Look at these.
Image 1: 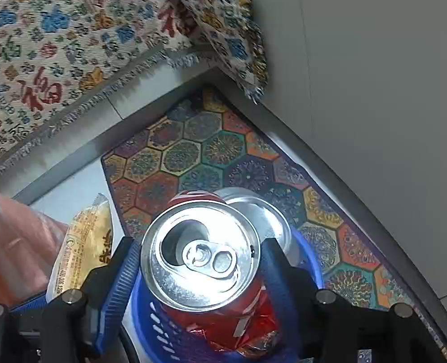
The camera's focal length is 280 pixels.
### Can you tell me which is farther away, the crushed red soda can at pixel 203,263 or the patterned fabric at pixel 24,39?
the patterned fabric

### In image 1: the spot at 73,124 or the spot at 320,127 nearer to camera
the spot at 320,127

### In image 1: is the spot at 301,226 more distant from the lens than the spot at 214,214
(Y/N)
Y

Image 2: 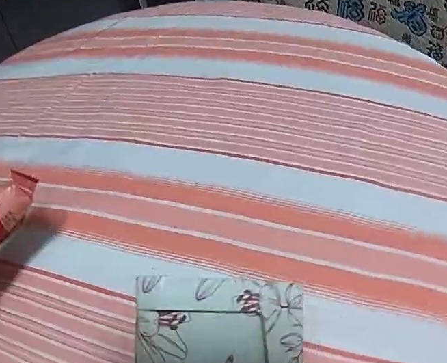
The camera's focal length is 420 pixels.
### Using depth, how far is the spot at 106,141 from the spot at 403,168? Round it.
18 cm

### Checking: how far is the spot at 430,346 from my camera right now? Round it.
17 cm

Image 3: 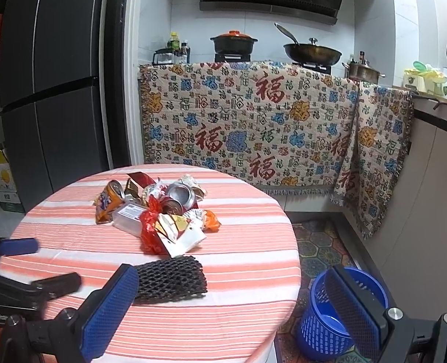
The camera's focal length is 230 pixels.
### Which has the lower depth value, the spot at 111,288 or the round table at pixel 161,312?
the spot at 111,288

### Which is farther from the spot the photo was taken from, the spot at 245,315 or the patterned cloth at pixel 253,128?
the patterned cloth at pixel 253,128

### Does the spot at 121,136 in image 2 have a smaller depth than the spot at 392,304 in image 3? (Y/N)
Y

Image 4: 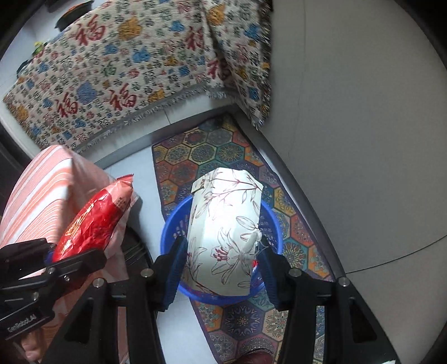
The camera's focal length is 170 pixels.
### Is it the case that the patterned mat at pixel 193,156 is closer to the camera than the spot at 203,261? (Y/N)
N

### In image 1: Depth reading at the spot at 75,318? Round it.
7 cm

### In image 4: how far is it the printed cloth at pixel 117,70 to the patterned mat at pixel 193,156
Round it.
51 cm

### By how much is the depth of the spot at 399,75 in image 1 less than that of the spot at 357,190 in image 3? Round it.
63 cm

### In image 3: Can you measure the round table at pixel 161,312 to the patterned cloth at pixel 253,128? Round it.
78 cm

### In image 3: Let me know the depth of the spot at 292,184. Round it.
101 cm

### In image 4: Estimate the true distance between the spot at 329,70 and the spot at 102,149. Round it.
92 cm

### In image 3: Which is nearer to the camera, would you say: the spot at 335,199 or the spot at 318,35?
the spot at 335,199

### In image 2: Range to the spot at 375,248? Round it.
20 cm

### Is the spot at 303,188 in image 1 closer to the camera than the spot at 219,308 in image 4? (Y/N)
N

